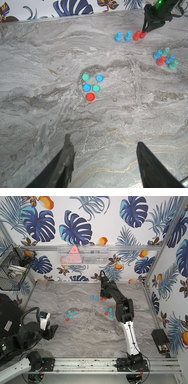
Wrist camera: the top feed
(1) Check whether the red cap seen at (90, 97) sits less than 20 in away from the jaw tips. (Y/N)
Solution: Y
